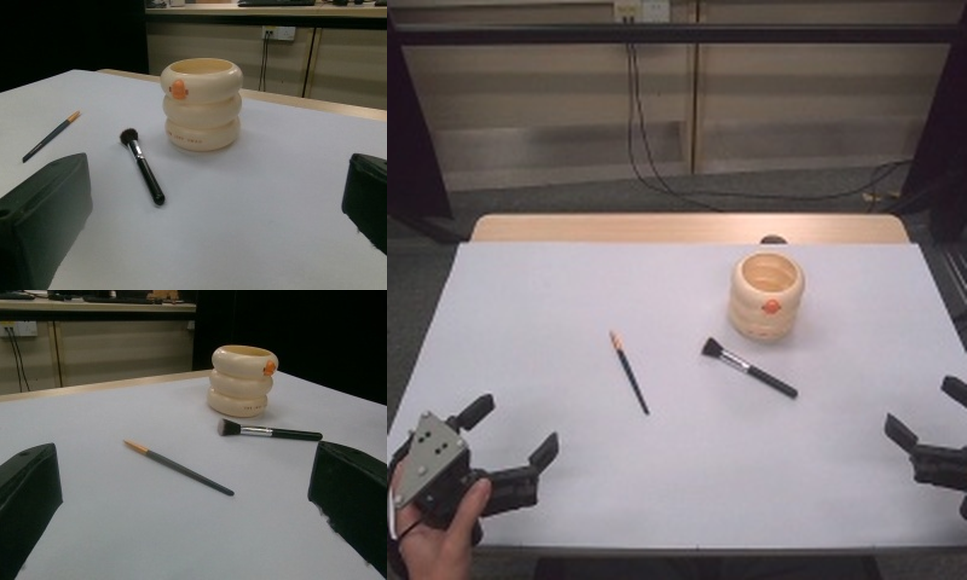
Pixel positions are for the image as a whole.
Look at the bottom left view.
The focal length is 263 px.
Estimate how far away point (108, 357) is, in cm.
165.6
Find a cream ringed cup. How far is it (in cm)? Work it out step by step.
Location: (242, 381)
Edge pixels: (209, 377), (273, 385)
Apparent size = √((273 − 209)² + (385 − 377)²) = 64 px
Actual size ≈ 9.9 cm
Depth = focal length × actual size ÷ apparent size = 263 × 9.9 ÷ 64 = 40.7 cm
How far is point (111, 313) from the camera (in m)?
1.151
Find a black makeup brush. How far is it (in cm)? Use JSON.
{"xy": [267, 431], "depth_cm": 37.4}
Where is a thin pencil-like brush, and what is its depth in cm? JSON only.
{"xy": [178, 466], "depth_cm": 29.5}
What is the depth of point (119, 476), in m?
0.282
